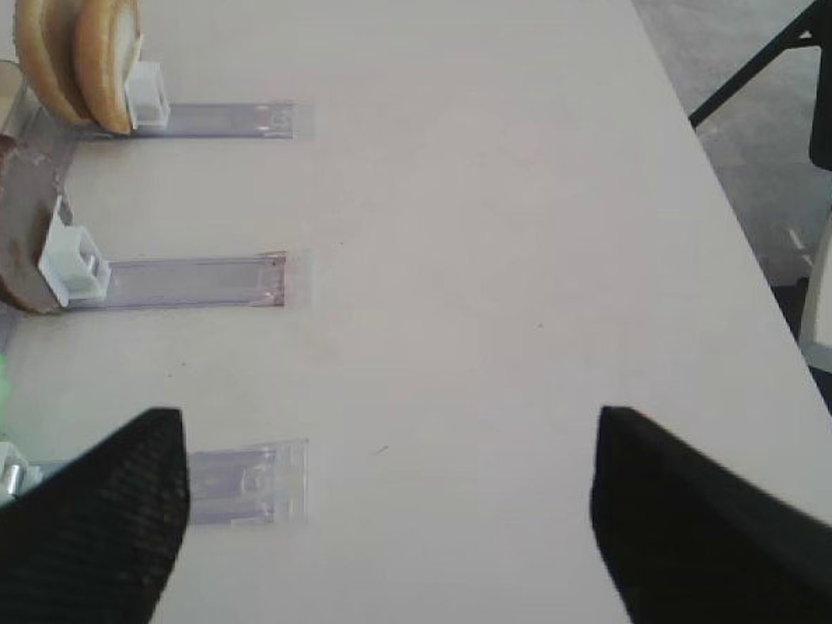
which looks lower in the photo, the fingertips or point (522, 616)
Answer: Point (522, 616).
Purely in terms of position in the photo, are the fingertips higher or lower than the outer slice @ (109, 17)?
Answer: Lower.
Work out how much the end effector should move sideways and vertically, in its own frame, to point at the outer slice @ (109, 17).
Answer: Left 13.9 centimetres / up 7.8 centimetres.
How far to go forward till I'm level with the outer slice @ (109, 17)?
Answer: About 27.2 centimetres.
